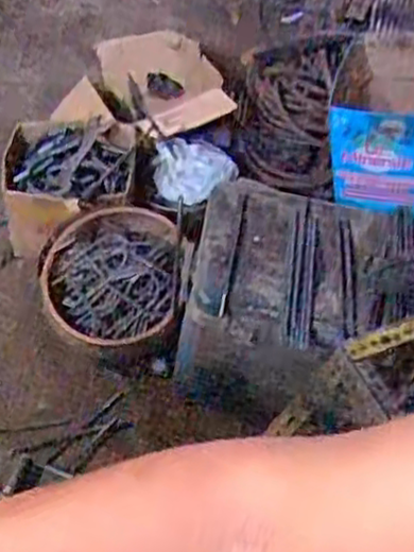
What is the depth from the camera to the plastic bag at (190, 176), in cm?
175.1
